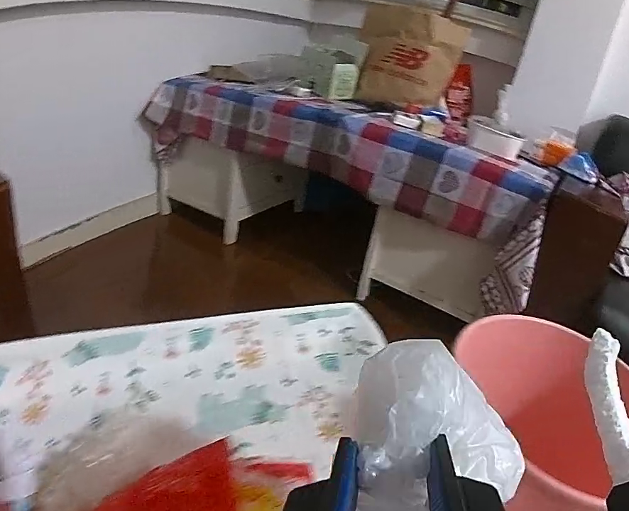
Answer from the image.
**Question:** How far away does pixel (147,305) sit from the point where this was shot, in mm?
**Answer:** 1175 millimetres.

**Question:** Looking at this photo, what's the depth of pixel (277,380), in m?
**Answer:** 0.32 metres.

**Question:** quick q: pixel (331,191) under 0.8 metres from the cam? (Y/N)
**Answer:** N.

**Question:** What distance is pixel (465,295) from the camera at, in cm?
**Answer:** 113 centimetres.

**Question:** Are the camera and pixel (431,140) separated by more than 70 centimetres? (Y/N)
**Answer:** Y.

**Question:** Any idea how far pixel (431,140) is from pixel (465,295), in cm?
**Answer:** 43 centimetres.

